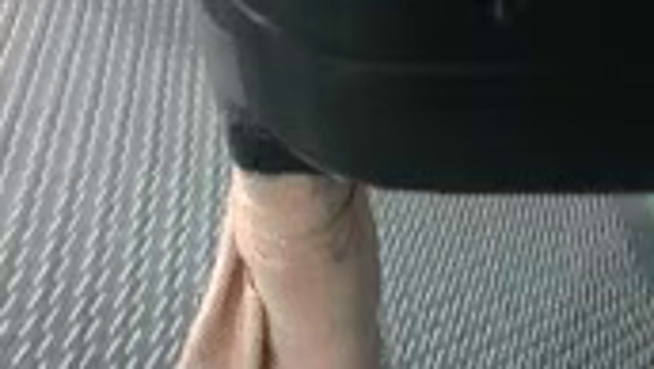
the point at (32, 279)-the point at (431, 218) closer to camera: the point at (32, 279)
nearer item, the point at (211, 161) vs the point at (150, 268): the point at (150, 268)
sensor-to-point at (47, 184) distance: 667 millimetres
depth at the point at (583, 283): 836 millimetres
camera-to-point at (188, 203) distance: 707 millimetres
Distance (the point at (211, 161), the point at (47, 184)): 122 millimetres
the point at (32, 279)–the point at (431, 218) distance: 311 millimetres
